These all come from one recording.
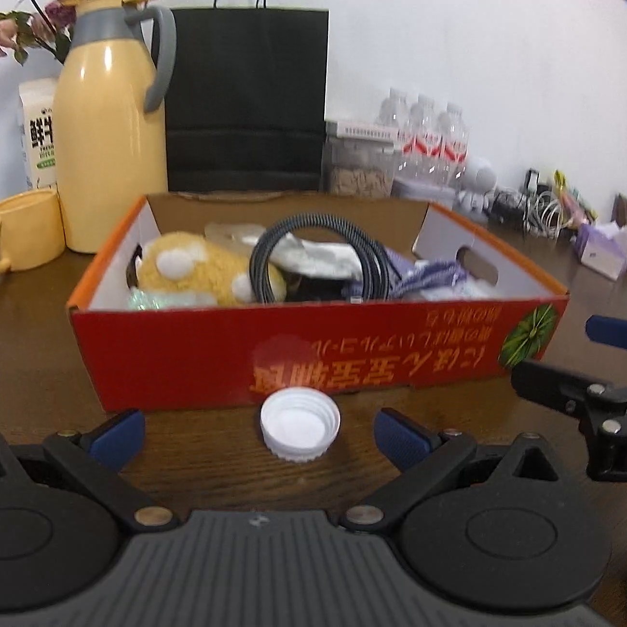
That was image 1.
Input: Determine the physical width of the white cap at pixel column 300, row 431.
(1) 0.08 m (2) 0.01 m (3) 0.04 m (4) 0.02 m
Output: 3
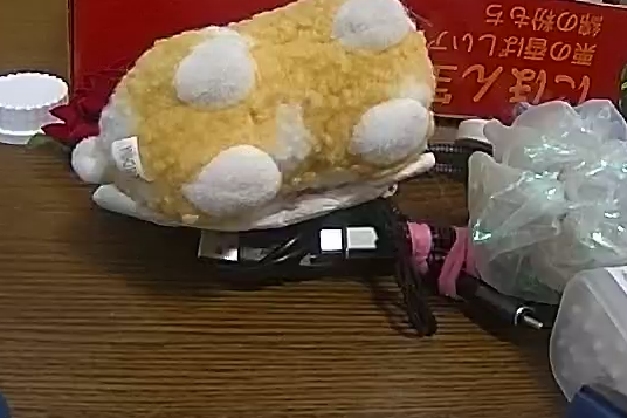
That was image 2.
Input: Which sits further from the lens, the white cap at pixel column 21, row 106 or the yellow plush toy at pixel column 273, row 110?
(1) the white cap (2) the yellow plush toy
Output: 1
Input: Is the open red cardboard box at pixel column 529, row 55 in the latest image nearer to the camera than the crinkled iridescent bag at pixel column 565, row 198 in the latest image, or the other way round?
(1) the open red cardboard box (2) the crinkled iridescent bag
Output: 2
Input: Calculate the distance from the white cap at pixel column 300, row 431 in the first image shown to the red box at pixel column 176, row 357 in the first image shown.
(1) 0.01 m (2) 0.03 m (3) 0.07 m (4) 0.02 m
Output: 3
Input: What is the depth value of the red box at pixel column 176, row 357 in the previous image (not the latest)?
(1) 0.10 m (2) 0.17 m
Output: 2
